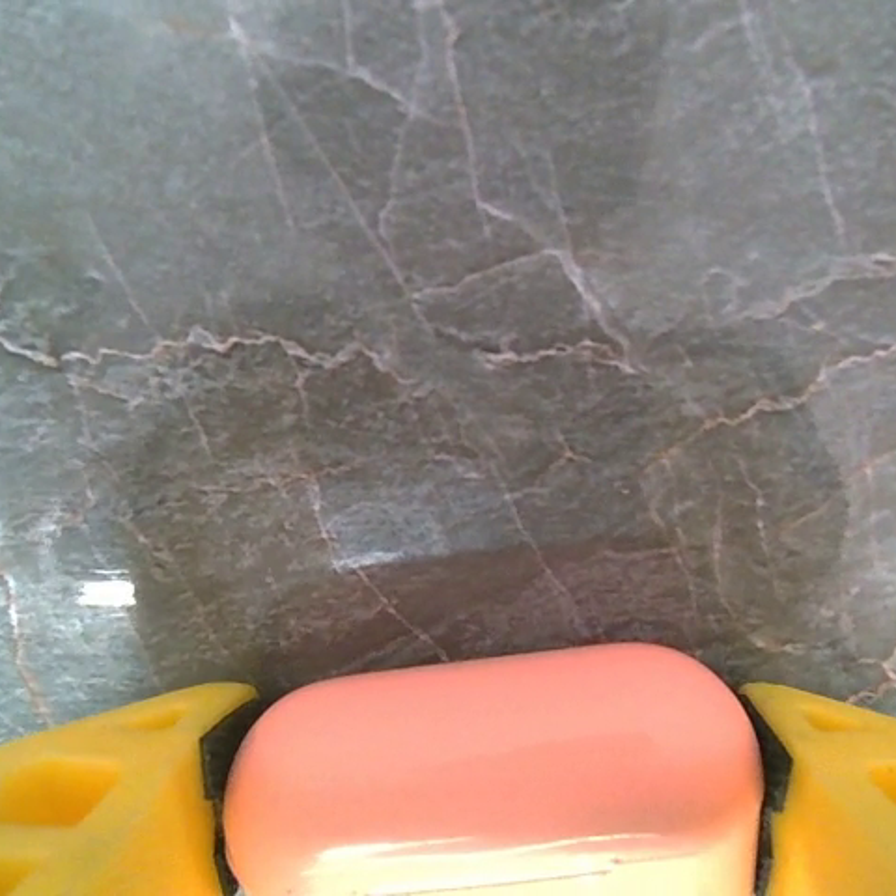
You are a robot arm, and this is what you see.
The distance from the gripper fingertips to the pink case near x=491, y=756 is what?
A) 3.3 inches
B) 1.7 inches
C) 0.8 inches
D) 6.6 inches
Answer:
C)
